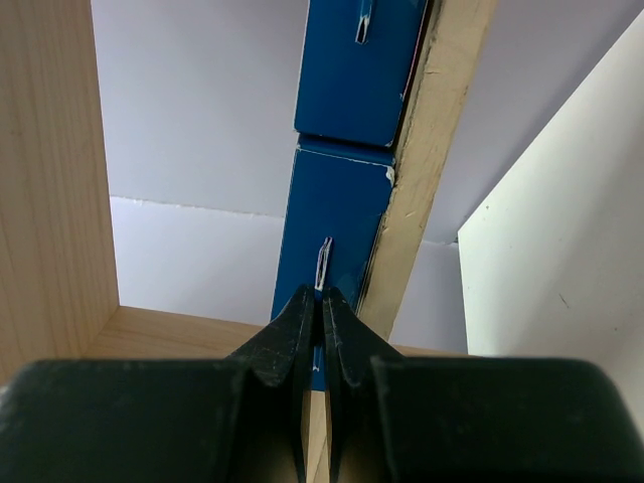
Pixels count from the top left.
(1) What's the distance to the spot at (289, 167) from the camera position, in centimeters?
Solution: Approximately 53cm.
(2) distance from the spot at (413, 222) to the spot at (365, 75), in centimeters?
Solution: 5cm
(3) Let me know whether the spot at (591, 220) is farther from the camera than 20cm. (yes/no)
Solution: yes
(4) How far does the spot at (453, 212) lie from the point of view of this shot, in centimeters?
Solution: About 58cm.
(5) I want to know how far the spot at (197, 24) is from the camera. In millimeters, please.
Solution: It's about 381mm away.
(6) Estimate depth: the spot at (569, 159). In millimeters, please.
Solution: Approximately 369mm.
